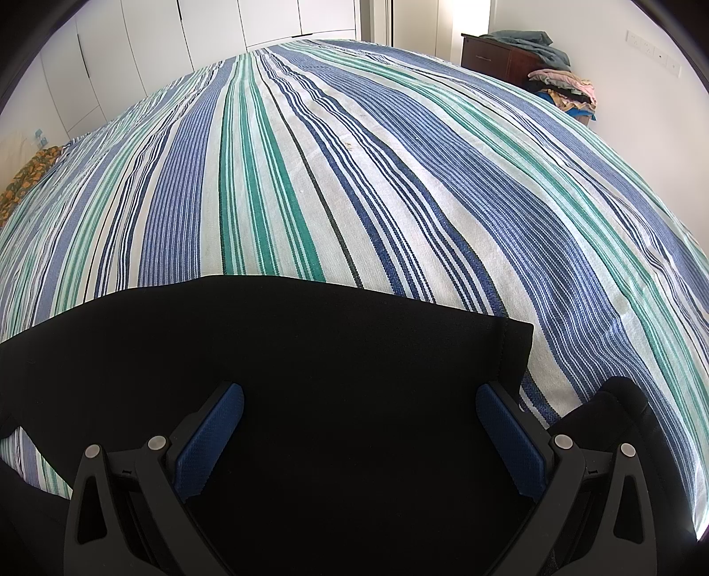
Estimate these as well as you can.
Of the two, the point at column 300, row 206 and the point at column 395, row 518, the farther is the point at column 300, row 206.
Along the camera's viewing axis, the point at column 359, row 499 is 3.1 in out.
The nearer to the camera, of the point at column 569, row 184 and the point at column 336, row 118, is the point at column 569, row 184.
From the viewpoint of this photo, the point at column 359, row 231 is 5.1 in away.
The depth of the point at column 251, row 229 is 5.3 in.
